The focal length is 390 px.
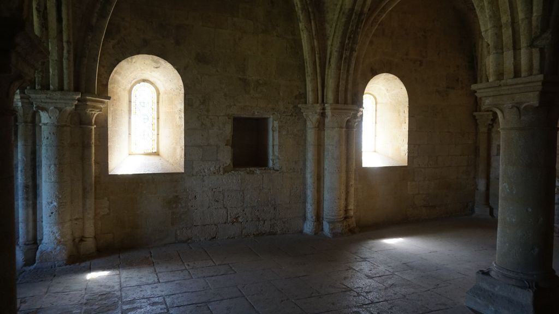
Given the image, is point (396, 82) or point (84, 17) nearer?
point (84, 17)

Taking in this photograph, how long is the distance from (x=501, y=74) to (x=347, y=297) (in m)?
2.68

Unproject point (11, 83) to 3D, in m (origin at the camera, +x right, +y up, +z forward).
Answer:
(-1.71, 0.47, 2.51)

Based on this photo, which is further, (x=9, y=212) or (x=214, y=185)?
(x=214, y=185)

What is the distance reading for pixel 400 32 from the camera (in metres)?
7.77

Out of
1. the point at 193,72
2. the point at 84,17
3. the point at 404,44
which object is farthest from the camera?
the point at 404,44

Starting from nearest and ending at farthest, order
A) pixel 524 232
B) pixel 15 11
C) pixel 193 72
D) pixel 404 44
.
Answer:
pixel 15 11, pixel 524 232, pixel 193 72, pixel 404 44

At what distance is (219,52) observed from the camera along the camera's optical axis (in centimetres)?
635

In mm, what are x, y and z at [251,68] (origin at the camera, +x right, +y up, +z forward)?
(-462, 1486, 6594)

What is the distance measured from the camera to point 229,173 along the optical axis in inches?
257

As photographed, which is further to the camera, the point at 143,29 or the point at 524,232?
the point at 143,29

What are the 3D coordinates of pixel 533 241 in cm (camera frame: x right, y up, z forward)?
(232, -77, 359)

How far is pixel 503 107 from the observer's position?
147 inches

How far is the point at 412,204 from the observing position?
26.7 feet

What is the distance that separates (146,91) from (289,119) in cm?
248

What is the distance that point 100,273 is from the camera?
482cm

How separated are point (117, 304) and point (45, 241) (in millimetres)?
1891

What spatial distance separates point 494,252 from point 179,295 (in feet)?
15.2

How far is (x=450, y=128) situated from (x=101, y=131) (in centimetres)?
688

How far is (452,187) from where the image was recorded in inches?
339

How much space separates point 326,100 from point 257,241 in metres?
2.65

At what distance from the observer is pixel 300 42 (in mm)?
6922

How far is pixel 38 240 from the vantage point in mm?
5242
